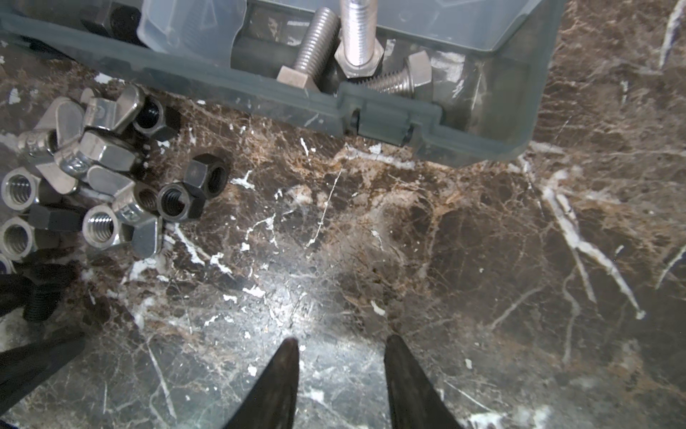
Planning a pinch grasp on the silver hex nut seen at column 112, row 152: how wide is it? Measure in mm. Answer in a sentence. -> That'd be about 16 mm.
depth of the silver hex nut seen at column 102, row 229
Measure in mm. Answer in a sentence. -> It's roughly 147 mm from the lens.
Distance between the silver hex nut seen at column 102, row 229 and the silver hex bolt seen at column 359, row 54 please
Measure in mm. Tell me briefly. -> Looks like 177 mm.
